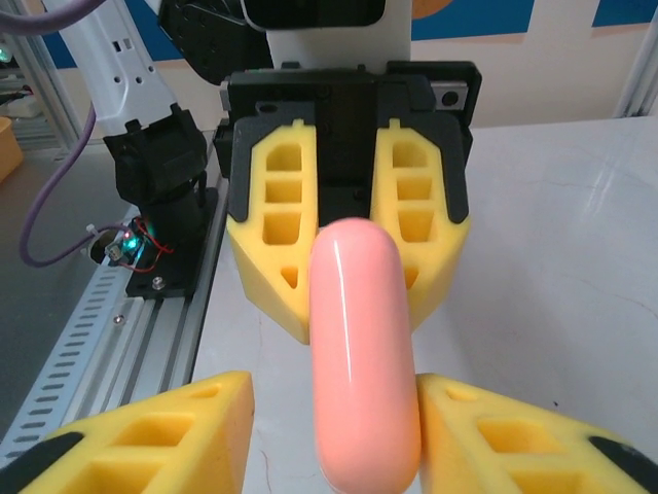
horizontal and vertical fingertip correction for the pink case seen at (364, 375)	Right by 0.006 m / up by 0.019 m.
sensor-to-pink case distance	0.073 m.
